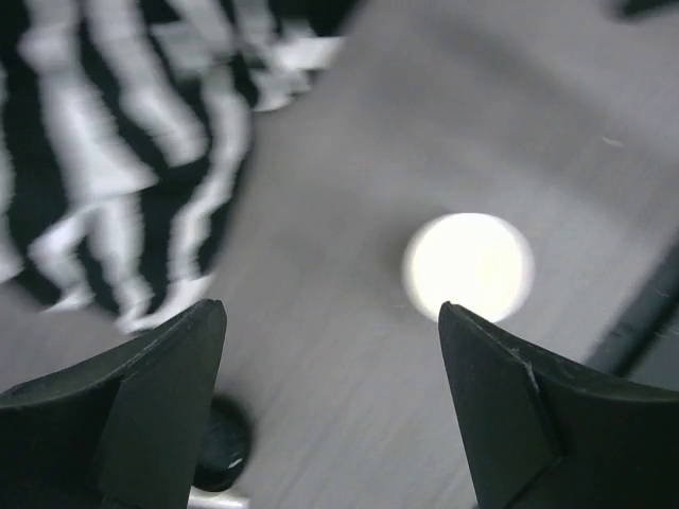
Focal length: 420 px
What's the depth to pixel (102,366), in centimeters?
8.5

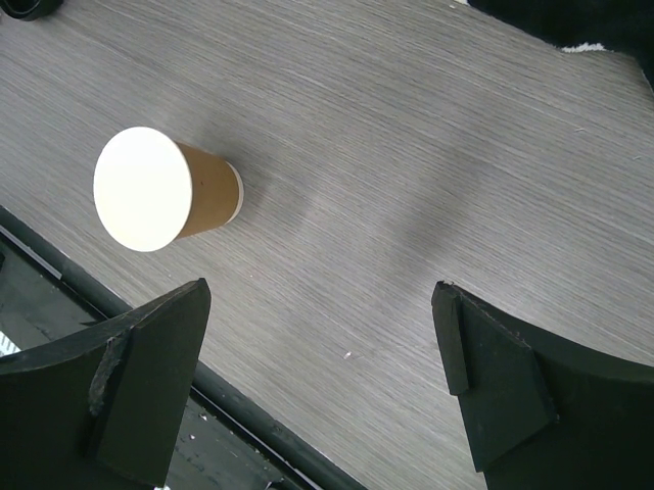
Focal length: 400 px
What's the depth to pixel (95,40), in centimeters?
40.0

